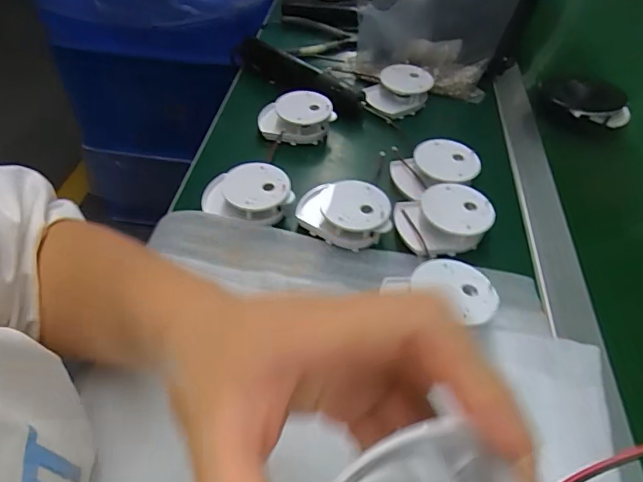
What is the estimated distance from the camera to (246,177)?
434 millimetres

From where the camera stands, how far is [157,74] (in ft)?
3.092

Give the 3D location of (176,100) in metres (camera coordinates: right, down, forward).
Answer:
(-0.329, -0.317, 0.995)

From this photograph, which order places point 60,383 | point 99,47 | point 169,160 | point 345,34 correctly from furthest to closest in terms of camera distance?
point 169,160
point 99,47
point 345,34
point 60,383

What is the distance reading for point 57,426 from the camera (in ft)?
0.776

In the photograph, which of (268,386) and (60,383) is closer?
(268,386)

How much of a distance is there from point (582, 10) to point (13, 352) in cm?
183.3

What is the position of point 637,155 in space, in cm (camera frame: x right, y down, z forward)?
(79.5, -21.8, 120.2)

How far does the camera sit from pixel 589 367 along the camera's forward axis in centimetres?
34.7

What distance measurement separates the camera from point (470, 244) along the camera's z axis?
1.362 feet

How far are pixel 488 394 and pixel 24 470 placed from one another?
0.206 m

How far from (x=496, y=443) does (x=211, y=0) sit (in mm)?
910

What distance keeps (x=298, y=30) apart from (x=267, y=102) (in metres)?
0.224

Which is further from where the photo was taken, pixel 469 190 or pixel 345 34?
pixel 345 34

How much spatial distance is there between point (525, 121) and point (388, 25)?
227 millimetres

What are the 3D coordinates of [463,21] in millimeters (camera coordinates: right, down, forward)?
(169, -264, 555)

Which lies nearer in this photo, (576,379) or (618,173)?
(576,379)

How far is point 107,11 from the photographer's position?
0.847 m

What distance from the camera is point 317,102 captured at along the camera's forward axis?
20.26 inches

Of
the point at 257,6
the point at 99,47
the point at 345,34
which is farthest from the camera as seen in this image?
the point at 99,47

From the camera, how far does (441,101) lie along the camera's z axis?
60.7cm

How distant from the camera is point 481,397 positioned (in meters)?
0.121

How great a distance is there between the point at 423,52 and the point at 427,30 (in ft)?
0.084
